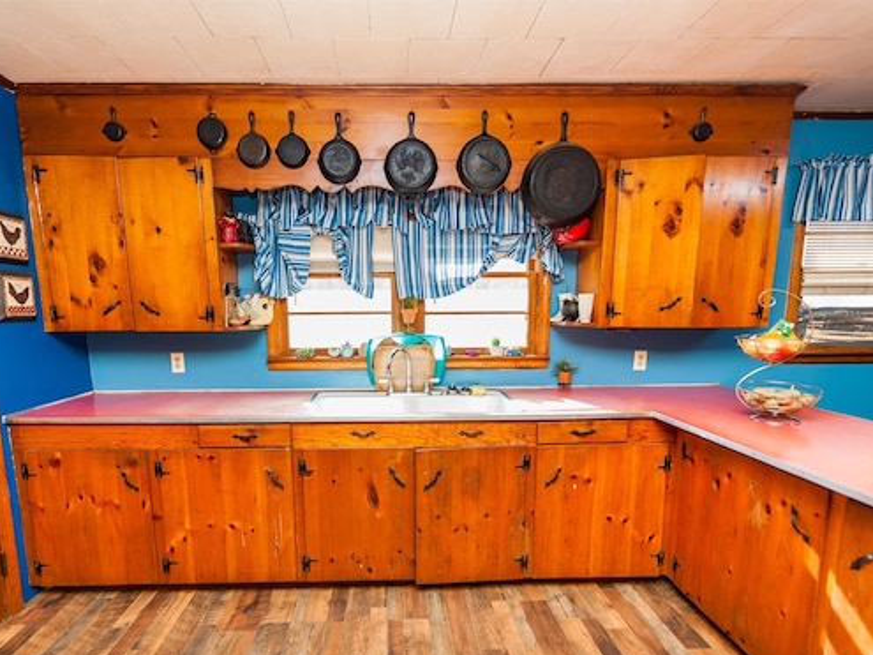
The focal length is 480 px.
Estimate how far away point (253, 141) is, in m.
2.29
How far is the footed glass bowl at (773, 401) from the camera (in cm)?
196.1
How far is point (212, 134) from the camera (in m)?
2.27
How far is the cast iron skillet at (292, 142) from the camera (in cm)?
230.3
